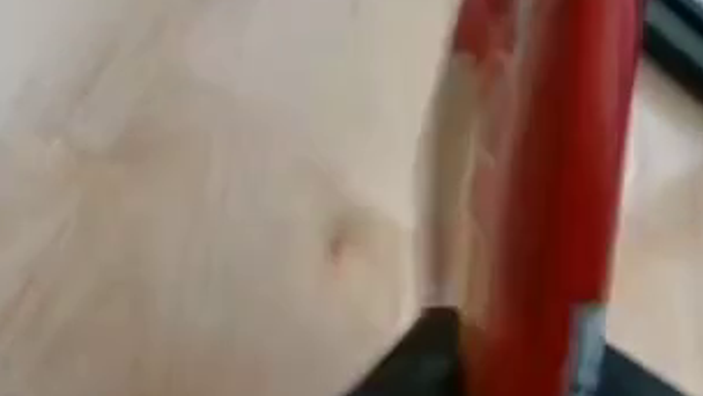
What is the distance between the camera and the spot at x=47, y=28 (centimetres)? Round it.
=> 21 cm
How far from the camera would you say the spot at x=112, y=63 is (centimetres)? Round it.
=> 22 cm
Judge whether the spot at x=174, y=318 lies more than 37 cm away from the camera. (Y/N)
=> N
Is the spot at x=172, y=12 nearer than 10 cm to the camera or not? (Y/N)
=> N
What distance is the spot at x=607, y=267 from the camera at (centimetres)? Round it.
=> 7 cm
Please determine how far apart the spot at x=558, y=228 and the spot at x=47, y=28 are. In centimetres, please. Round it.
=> 18 cm
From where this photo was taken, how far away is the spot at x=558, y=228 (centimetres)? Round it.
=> 7 cm
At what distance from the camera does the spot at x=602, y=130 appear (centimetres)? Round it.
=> 6 cm
